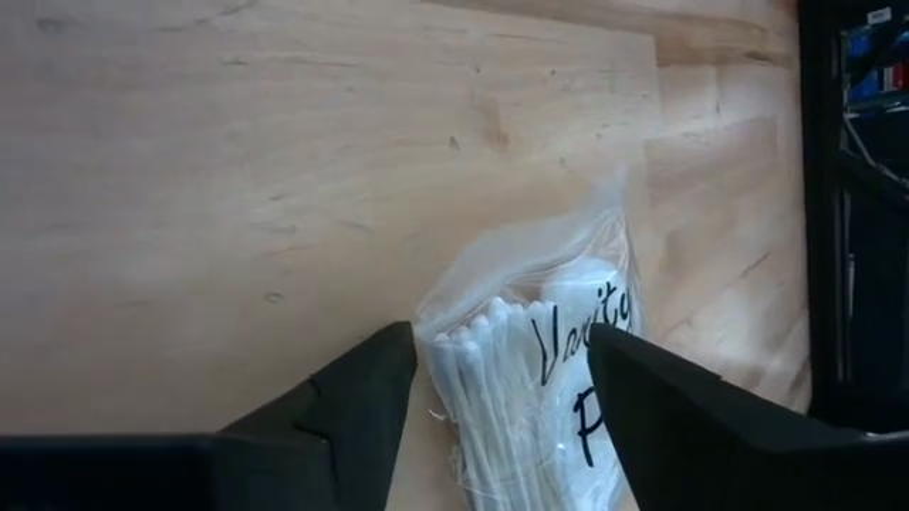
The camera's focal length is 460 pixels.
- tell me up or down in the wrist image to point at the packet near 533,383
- That's a move down.
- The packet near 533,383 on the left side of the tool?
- No.
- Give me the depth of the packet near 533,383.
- It's roughly 4.9 inches from the lens.
